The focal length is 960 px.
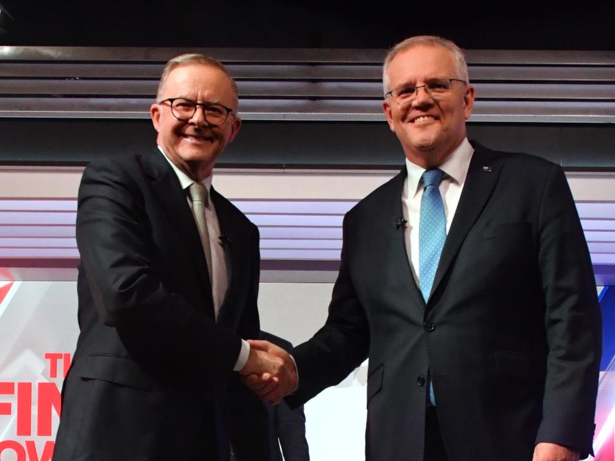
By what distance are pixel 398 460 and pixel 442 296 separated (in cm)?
43

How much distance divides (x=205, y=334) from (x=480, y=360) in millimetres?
697

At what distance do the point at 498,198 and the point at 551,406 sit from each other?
1.87 ft

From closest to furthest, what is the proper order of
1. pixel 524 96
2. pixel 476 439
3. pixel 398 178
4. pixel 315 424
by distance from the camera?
pixel 476 439, pixel 398 178, pixel 524 96, pixel 315 424

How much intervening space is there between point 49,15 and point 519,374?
18.0 feet

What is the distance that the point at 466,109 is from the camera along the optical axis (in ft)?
8.92

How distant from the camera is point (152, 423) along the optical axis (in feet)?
7.85

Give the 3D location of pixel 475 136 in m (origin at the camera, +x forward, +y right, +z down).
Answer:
(7.09, 1.25, -0.70)

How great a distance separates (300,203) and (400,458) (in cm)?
485

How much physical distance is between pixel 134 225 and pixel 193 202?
258mm

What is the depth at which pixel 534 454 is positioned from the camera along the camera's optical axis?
228 cm

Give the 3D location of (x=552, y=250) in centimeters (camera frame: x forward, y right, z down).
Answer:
(239, 62, 5)

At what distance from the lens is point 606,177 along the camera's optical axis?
691cm

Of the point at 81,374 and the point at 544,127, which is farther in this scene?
the point at 544,127

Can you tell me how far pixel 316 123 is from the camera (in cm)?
725

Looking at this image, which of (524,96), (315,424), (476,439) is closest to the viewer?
(476,439)

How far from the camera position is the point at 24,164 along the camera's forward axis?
7.11m

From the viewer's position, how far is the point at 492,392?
2.38 m

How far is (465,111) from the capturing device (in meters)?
2.72

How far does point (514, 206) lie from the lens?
2.50 metres

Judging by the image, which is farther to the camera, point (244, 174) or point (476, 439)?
point (244, 174)

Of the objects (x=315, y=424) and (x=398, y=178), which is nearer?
(x=398, y=178)

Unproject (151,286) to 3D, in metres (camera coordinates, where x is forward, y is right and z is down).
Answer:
(2.40, -0.39, 0.14)
